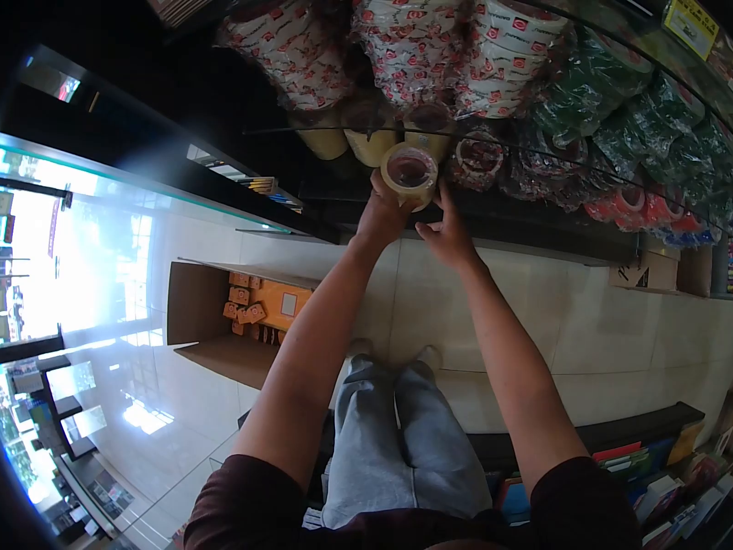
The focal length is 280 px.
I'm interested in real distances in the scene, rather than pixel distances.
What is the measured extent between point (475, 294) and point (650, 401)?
180.1 centimetres

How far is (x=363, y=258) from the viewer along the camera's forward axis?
1.365 ft

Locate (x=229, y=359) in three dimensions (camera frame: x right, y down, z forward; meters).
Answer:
(-0.483, 0.288, 0.865)

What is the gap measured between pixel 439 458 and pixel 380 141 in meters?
0.697

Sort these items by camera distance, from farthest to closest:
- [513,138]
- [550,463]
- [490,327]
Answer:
[513,138] > [490,327] > [550,463]

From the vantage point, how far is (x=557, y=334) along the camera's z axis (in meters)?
1.060

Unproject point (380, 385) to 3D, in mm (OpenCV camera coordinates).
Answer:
(44, 414, 1001)

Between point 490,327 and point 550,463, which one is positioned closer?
point 550,463

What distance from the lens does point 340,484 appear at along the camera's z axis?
0.496 metres

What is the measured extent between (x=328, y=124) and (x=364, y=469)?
72.4 centimetres

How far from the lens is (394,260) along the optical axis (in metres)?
1.180

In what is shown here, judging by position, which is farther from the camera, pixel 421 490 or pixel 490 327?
pixel 421 490

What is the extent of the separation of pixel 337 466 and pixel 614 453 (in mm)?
1213

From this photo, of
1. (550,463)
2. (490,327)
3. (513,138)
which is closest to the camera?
(550,463)

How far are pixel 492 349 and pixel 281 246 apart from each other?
3.797ft

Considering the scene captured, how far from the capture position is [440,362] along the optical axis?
1.142m

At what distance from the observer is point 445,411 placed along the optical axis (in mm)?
768

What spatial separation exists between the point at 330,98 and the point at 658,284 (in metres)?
1.332

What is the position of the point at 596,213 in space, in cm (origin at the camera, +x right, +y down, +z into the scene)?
(52.7, -14.8, 47.9)

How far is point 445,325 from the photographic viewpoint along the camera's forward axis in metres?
1.151

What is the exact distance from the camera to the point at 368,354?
1.148 meters

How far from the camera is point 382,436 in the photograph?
2.193ft

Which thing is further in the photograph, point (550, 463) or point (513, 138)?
point (513, 138)
